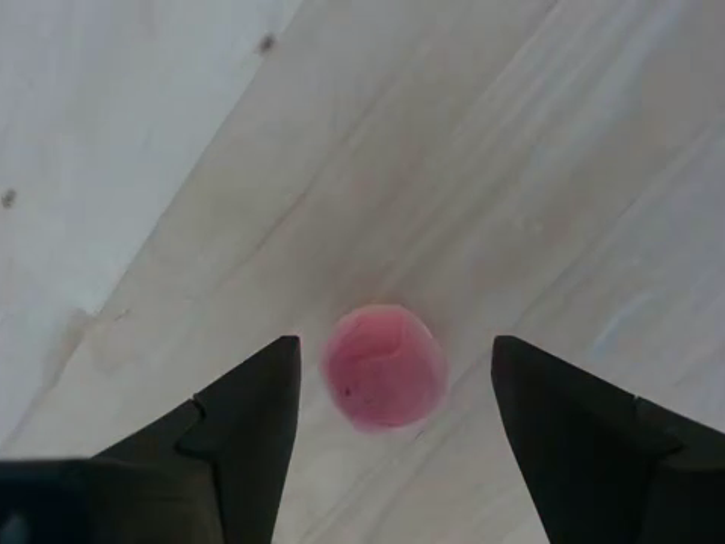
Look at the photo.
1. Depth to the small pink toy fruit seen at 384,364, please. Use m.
0.109 metres
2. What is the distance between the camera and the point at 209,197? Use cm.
13.1 centimetres
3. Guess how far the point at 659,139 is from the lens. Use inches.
4.7 inches
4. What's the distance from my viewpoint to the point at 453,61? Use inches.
4.6 inches
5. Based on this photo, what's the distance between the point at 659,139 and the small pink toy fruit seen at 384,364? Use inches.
3.4 inches
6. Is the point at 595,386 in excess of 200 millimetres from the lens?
No
